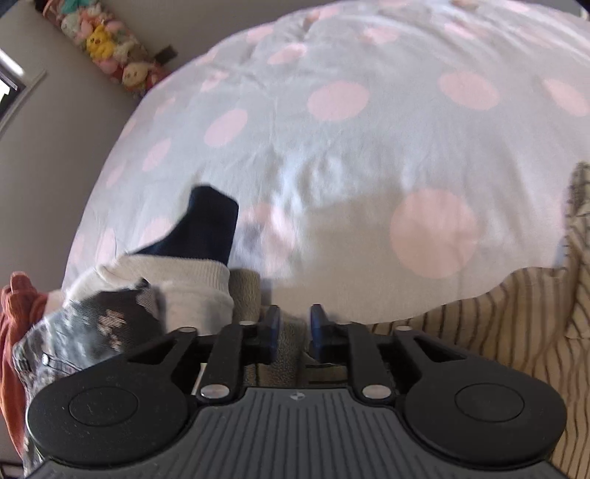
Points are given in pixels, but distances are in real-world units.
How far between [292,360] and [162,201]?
10.90 inches

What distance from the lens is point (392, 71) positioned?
0.27 meters

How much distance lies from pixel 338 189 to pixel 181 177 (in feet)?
0.72

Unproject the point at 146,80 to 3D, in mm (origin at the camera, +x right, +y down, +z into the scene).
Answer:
(-851, -937, 1181)

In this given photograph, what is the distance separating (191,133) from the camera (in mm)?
377

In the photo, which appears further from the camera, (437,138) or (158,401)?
(437,138)

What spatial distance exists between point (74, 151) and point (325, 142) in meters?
1.39

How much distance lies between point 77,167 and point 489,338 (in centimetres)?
155.5

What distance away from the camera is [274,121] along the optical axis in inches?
11.98

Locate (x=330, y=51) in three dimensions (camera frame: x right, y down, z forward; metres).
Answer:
(0.051, -0.290, 0.333)

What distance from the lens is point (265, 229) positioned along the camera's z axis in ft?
0.81

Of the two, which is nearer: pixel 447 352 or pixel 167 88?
pixel 447 352

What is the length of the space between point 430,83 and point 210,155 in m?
0.28

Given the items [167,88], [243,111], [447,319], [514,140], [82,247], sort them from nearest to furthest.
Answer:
[447,319], [514,140], [243,111], [82,247], [167,88]

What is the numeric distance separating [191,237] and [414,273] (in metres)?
0.16

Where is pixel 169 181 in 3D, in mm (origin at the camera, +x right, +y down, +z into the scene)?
(-176, -88, 347)

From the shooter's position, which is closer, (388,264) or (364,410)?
(364,410)

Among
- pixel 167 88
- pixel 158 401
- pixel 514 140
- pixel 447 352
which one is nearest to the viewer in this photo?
pixel 158 401

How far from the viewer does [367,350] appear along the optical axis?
8.5cm

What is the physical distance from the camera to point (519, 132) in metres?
0.18

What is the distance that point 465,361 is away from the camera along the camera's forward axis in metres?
0.06

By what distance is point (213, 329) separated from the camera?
14.8 centimetres

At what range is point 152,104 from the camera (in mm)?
549
